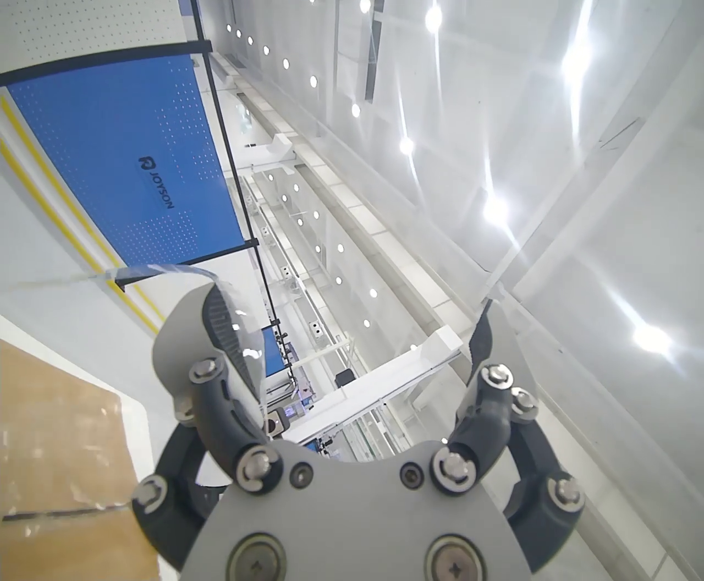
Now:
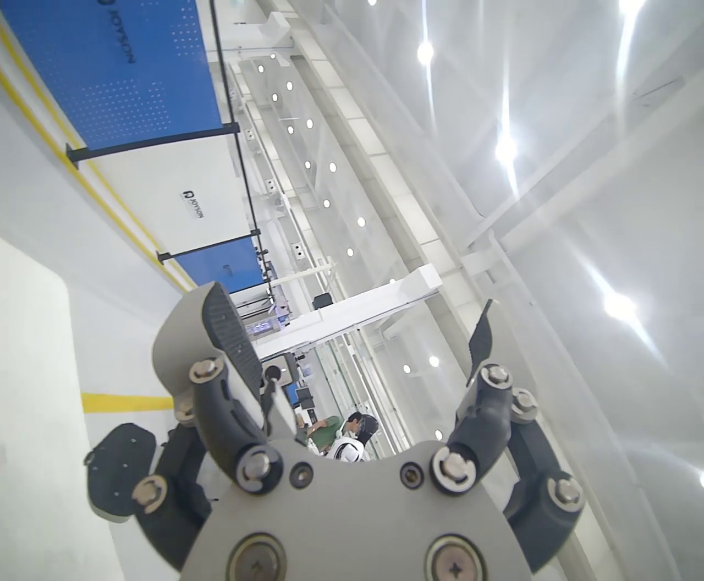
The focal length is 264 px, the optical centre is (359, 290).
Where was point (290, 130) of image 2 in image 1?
[300, 222]
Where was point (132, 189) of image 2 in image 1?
[169, 301]
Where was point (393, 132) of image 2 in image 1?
[390, 211]
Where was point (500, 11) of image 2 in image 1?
[463, 101]
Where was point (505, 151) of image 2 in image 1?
[494, 210]
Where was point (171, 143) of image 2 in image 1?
[203, 261]
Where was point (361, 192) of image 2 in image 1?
[369, 266]
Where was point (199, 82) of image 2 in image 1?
[224, 214]
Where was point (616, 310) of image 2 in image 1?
[646, 343]
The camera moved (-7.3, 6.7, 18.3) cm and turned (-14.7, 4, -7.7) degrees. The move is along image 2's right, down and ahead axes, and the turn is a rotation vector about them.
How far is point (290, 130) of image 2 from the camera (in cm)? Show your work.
Match in image 1: (300, 222)
Lens distortion: small
Corrected for the turn = (300, 222) rotated by (14.7, -4, 7.7) degrees = (288, 131)
Disparity in x = 288 - 290 = -2 px, too small to triangulate
Depth by eye ~ 1065.4 cm
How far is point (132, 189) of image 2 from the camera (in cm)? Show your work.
Match in image 1: (169, 301)
Lens distortion: too large to triangulate
Depth by eye ~ 206.0 cm
